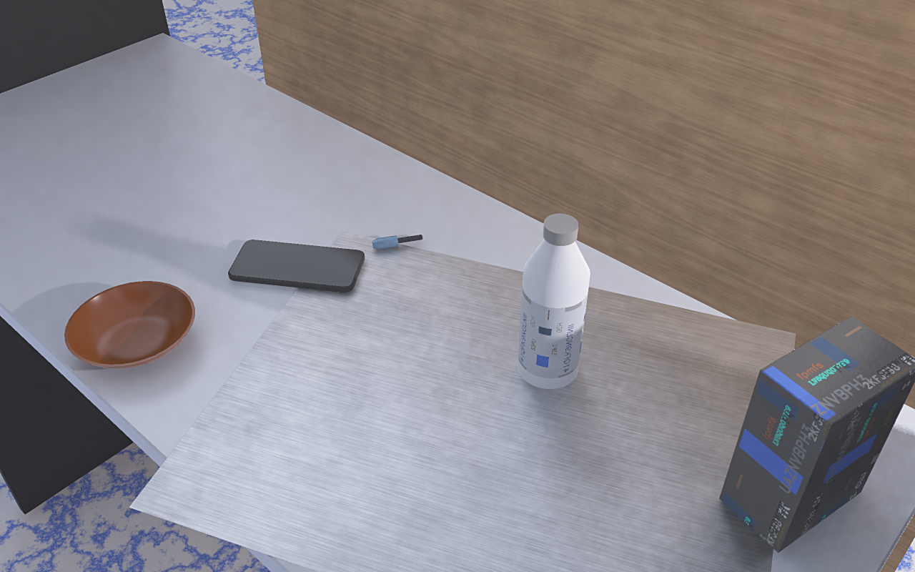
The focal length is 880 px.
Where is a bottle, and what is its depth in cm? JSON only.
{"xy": [553, 307], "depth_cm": 78.4}
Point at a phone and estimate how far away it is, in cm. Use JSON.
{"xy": [297, 265], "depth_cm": 98.5}
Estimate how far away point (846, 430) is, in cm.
63.6
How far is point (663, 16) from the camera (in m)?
1.04
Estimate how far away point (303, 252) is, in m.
1.00
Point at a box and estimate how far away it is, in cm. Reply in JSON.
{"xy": [815, 430], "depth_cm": 62.6}
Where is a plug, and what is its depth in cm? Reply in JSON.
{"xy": [393, 241], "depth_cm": 101.5}
